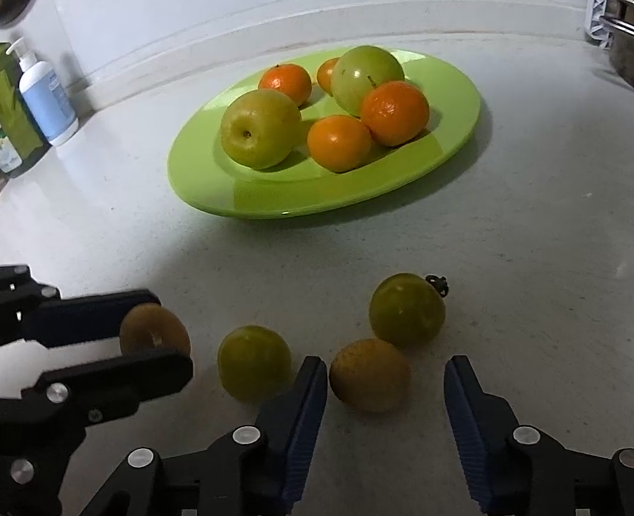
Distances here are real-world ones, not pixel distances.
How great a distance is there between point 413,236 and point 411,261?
0.050 ft

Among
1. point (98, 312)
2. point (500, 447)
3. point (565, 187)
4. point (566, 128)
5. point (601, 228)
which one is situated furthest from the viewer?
point (566, 128)

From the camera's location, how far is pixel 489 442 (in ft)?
0.230

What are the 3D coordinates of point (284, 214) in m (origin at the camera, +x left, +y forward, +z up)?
(0.016, 0.174, 0.021)

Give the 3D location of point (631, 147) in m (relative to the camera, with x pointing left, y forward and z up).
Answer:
(-0.215, 0.178, 0.081)

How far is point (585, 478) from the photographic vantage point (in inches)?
2.07

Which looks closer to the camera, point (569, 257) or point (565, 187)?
point (569, 257)

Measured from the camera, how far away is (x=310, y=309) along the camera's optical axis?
0.161 m

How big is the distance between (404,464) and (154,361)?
9.0cm

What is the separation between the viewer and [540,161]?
0.186 metres

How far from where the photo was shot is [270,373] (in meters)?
0.126

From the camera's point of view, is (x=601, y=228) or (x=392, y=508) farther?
(x=601, y=228)

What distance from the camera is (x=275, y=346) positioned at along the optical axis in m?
0.130

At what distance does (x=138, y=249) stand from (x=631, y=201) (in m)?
0.305

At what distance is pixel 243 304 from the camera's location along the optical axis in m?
0.172

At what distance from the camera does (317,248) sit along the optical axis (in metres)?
0.182

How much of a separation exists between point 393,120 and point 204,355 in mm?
153

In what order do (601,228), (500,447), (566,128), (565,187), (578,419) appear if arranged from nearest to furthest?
(500,447), (578,419), (601,228), (565,187), (566,128)

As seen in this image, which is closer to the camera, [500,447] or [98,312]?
[500,447]

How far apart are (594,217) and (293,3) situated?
1.309 feet

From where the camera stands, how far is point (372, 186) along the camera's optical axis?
17.2 cm

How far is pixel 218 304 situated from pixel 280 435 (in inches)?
4.09

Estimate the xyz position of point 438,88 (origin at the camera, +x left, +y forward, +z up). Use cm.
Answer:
(-8.2, 23.3, 12.3)
